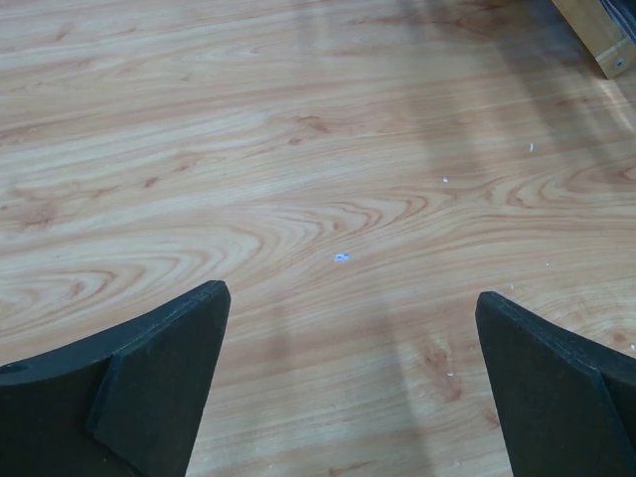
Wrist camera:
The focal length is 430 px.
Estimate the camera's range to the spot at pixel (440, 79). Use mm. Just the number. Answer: 311
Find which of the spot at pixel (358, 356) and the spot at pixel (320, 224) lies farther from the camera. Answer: spot at pixel (320, 224)
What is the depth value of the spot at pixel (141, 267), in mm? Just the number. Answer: 252
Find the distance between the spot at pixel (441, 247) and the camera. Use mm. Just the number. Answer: 238
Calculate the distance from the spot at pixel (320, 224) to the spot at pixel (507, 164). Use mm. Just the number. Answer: 125
